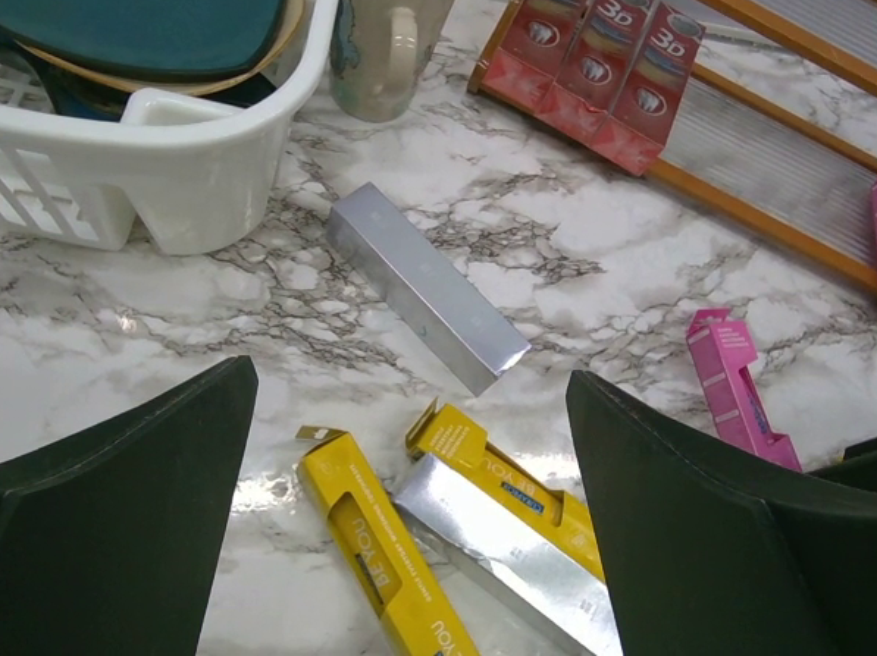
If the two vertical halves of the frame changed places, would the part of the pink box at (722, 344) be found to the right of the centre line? no
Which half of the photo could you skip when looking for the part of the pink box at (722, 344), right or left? left
